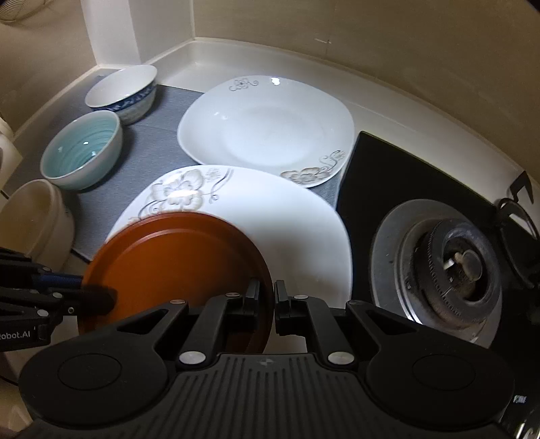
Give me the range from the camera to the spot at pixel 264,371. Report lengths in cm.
around 5.3 cm
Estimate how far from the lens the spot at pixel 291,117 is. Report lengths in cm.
around 33.0 cm
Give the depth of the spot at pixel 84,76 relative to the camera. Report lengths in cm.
around 33.6 cm
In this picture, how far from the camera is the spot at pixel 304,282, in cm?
around 19.4 cm
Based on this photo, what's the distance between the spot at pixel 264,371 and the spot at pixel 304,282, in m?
around 0.145 m
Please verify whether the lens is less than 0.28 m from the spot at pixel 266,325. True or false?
true
